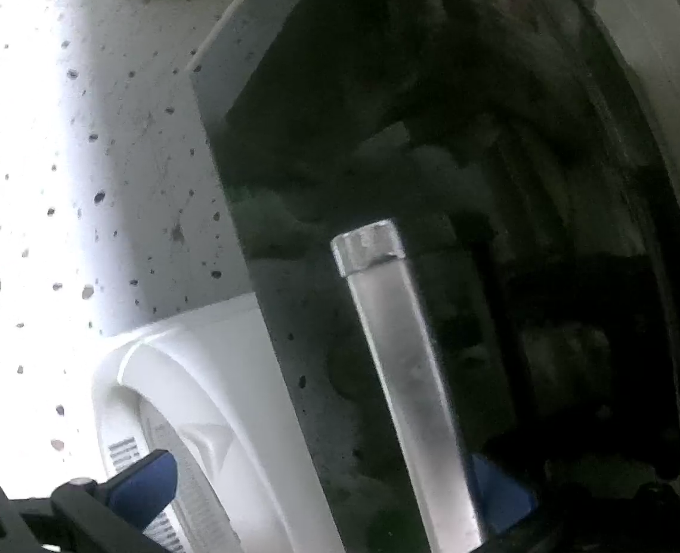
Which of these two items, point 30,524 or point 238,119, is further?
point 238,119

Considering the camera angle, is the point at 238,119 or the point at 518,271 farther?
the point at 238,119

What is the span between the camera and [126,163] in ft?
1.202

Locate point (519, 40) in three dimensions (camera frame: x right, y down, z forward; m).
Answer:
(0.051, -0.070, 0.109)

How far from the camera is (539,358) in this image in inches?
4.21

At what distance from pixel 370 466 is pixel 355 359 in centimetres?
4.2

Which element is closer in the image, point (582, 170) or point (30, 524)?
point (30, 524)

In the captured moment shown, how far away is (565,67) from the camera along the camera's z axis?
0.102m

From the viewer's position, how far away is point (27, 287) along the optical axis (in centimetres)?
28.7

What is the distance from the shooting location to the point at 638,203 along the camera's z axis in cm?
8.8

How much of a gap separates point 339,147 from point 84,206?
284 mm

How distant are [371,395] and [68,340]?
10.42 inches

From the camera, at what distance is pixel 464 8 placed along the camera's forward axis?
0.117m

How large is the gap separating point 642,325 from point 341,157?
107 millimetres

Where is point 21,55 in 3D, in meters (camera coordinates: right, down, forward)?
(-0.310, -0.242, 0.323)

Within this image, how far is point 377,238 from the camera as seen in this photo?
0.118 metres

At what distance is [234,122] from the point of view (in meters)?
0.199

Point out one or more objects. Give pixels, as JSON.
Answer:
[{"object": "white appliance", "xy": [206, 426]}, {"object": "silver handle", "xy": [405, 384]}]
